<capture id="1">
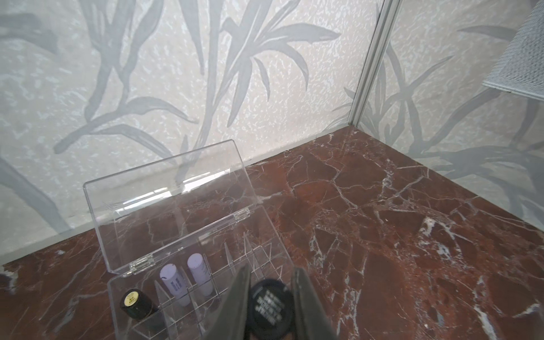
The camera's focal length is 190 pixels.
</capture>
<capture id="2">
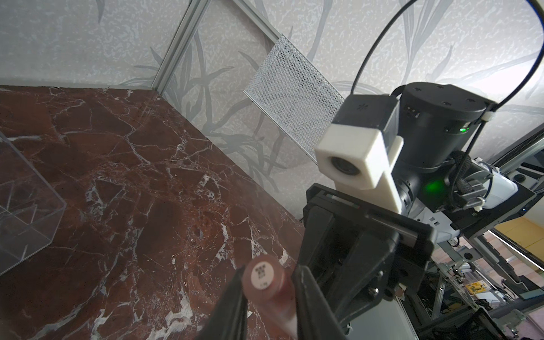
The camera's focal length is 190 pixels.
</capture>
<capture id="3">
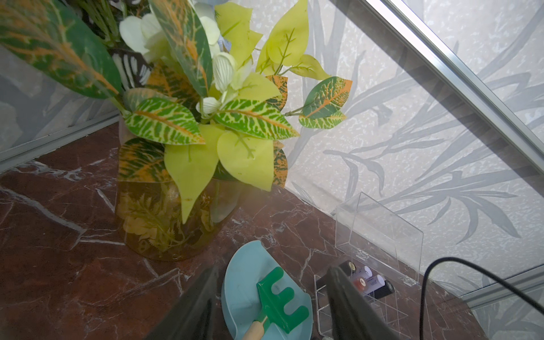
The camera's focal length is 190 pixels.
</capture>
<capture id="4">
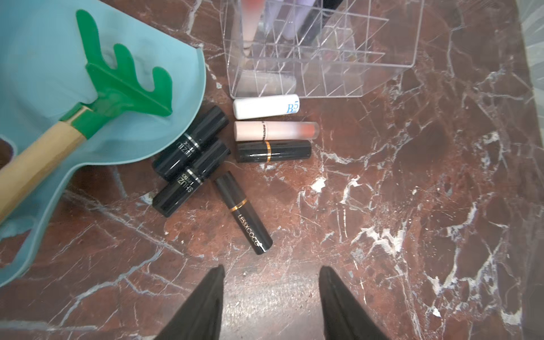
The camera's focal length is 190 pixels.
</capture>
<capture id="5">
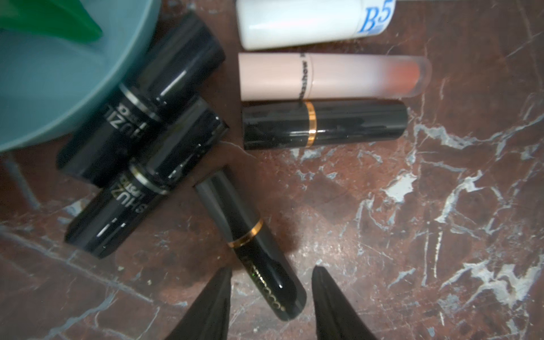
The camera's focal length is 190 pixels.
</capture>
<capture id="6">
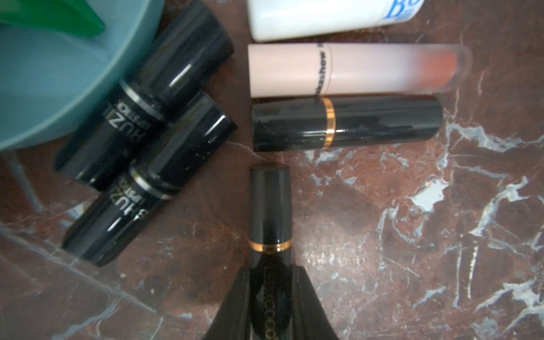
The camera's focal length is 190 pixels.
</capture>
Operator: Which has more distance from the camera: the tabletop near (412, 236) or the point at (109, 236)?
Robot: tabletop near (412, 236)
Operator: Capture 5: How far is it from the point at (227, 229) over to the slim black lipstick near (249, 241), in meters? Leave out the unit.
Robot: 0.012
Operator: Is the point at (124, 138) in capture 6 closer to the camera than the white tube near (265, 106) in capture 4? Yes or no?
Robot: Yes
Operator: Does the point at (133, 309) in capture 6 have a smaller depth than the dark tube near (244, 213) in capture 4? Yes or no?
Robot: Yes
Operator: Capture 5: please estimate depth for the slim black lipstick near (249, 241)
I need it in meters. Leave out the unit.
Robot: 0.086
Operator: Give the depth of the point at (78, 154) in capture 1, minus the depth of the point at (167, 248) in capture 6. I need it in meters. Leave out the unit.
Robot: 0.213
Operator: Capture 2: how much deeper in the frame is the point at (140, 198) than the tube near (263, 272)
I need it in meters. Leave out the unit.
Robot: 0.272
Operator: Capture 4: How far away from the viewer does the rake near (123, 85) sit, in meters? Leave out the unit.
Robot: 0.157
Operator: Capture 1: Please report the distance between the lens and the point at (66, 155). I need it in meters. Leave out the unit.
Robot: 0.298
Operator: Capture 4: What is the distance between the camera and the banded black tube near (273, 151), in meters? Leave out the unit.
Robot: 0.190
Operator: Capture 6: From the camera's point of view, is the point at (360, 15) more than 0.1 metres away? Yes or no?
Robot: No
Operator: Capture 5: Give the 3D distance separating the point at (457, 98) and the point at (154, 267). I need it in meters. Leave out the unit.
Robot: 0.197
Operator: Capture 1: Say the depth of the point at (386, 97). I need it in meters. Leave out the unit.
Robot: 0.604
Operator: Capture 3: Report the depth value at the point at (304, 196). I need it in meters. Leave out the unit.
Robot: 0.560
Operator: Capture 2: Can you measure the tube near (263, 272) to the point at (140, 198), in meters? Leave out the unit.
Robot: 0.362
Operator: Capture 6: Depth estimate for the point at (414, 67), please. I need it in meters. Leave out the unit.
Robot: 0.078
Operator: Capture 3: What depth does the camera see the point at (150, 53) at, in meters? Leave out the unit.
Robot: 0.111
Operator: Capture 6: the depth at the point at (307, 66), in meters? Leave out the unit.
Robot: 0.071
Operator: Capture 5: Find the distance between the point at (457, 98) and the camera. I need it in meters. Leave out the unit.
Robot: 0.116
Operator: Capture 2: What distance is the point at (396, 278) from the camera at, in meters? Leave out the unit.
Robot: 0.149
